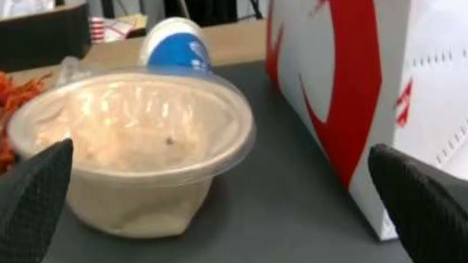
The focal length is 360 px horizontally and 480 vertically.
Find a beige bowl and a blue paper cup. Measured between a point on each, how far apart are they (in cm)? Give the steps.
Beige bowl: pixel (135, 143), depth ≈ 34.5 cm
Blue paper cup: pixel (174, 46), depth ≈ 40.3 cm
Gap in the image plane ≈ 8.7 cm
Depth gap = 40.3 - 34.5 = 5.8 cm
Total distance = sqrt(gap in the image plane^2 + depth gap^2) = sqrt(8.7^2 + 5.8^2) = 10.5 cm
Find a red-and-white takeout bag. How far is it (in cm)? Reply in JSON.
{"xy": [395, 17], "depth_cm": 20.6}
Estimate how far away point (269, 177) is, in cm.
32.3
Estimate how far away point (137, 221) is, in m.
0.27
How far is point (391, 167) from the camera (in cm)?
10.7
